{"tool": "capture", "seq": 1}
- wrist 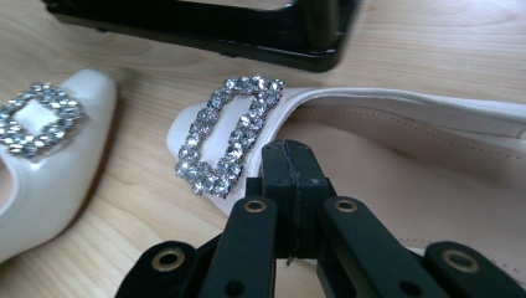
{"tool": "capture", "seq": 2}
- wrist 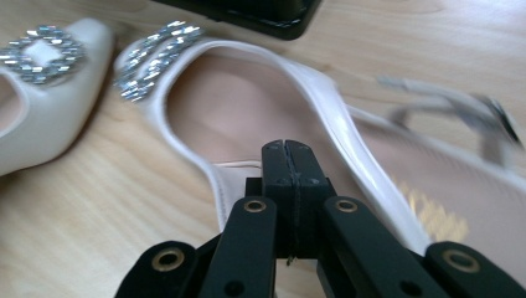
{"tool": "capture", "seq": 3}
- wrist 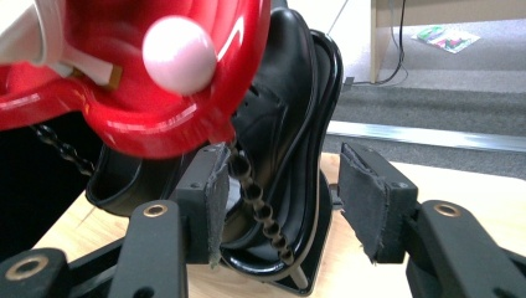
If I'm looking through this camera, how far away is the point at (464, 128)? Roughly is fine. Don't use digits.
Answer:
one hundred twenty-seven centimetres
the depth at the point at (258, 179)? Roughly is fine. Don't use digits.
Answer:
twenty-six centimetres
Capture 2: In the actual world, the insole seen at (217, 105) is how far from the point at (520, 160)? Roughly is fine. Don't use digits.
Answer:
seventeen centimetres
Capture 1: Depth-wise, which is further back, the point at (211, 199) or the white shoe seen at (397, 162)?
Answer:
the point at (211, 199)
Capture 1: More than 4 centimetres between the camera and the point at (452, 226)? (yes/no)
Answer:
yes
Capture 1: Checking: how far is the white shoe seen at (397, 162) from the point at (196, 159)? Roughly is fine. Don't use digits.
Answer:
ten centimetres
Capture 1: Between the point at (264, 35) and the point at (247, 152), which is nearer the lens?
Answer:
the point at (247, 152)
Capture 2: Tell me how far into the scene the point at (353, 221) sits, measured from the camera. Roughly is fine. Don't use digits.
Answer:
seven centimetres
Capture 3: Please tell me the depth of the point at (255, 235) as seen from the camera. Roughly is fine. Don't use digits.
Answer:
twenty-seven centimetres
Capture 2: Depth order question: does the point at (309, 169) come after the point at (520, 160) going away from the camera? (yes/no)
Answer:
no
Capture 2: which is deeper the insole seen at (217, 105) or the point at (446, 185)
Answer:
the insole seen at (217, 105)
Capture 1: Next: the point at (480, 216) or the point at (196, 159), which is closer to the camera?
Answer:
the point at (480, 216)
